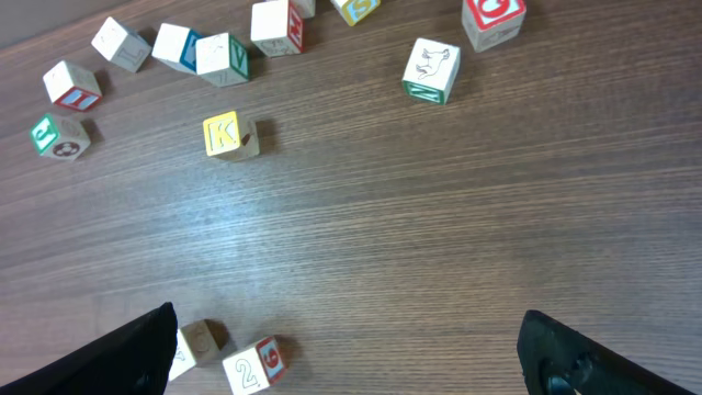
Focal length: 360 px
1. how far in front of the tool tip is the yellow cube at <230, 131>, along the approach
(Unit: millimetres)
about 193 millimetres
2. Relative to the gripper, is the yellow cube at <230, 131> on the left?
yes
